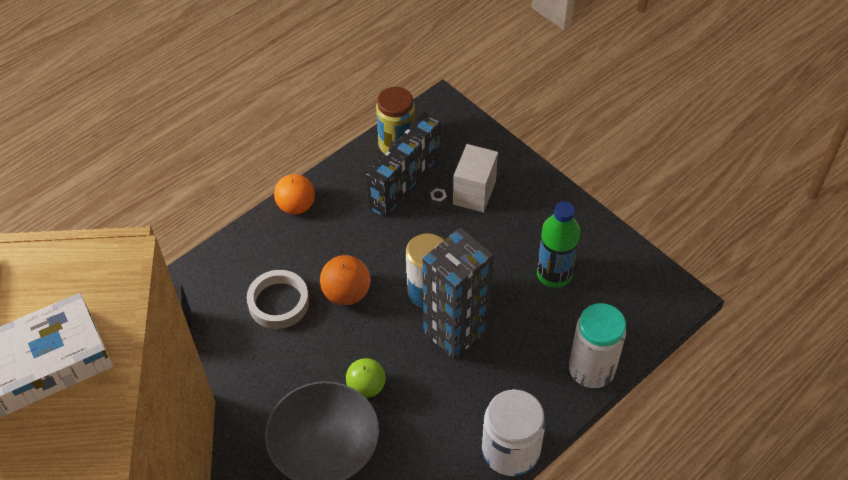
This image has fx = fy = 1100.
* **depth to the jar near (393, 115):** 1.86 m
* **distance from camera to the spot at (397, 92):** 1.88 m
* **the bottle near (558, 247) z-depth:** 1.70 m
